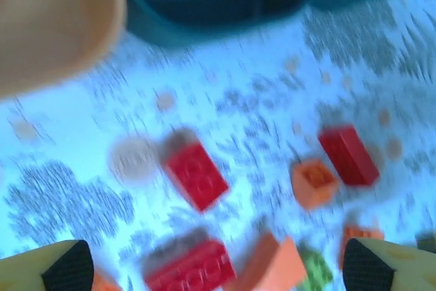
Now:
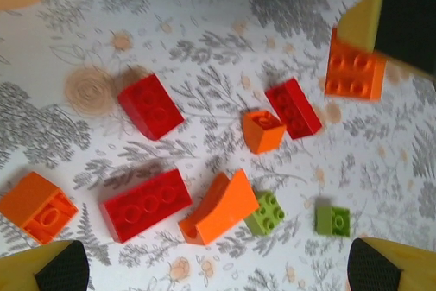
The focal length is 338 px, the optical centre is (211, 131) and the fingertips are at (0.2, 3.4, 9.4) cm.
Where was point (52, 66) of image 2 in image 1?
[95, 137]
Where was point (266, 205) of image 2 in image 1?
[314, 267]
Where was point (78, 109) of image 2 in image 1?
[121, 179]
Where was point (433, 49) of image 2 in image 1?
out of view
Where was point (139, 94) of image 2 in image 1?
[183, 163]
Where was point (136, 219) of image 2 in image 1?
out of view
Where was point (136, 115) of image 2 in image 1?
[180, 186]
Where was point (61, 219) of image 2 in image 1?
out of view
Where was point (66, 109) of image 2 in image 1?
[108, 180]
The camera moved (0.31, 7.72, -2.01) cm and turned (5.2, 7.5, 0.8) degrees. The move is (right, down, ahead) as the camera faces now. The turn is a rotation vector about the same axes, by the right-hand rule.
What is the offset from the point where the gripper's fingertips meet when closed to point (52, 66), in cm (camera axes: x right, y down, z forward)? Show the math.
In image 1: (95, 137)
Lens distortion: small
Corrected for the turn = (95, 137) rotated by (-5.2, -7.5, -0.8) degrees = (42, 171)
Shift in y = 171 - 66 = 105 px
Pixels from centre = 171 - 131 = 40 px
Depth = (focal length * move down - pixels from centre * move ahead) / shift = (338 * 7.72 - 40 * (-2.01)) / 105 = (2609.36 - (-80.4)) / 105 = 2689.76 / 105 = 25.6 cm
Right of the camera ≈ -12.2 cm
Down from the camera ≈ -5.0 cm
Offset = (right, down, depth) - fingertips = (-12.2, -5.0, 25.6) - (0.2, 3.4, 9.4) = (-12.4, -8.4, 16.2) cm
Between the fingers? no
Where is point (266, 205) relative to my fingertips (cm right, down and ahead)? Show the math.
In image 1: (314, 267)
Lens distortion: small
Corrected for the turn = (314, 267) rotated by (-5.2, -7.5, -0.8) degrees = (273, 298)
Shift in y = 298 - 205 = 93 px
Pixels from centre = 298 - 131 = 167 px
Depth = (focal length * move down - pixels from centre * move ahead) / shift = (338 * 7.72 - 167 * (-2.01)) / 93 = (2609.36 - (-335.67)) / 93 = 2945.03 / 93 = 31.7 cm
Right of the camera = (x - centre x) * depth / focal length = (266 - 211) * 31.7 / 338 = 5.2 cm
Down from the camera = (y - centre y) * depth / focal length = (205 - 131) * 31.7 / 338 = 6.9 cm
Offset = (right, down, depth) - fingertips = (5.2, 6.9, 31.7) - (0.2, 3.4, 9.4) = (5.0, 3.5, 22.3) cm
Between the fingers? no
